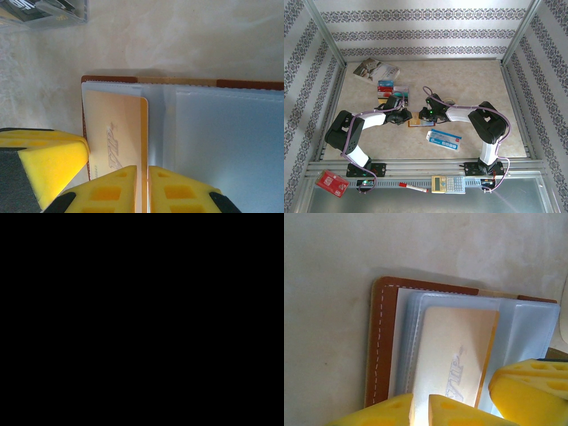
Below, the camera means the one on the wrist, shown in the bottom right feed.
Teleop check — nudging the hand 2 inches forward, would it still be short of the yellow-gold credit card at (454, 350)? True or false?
False
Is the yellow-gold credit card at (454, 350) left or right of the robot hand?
Right, as far as I can tell.
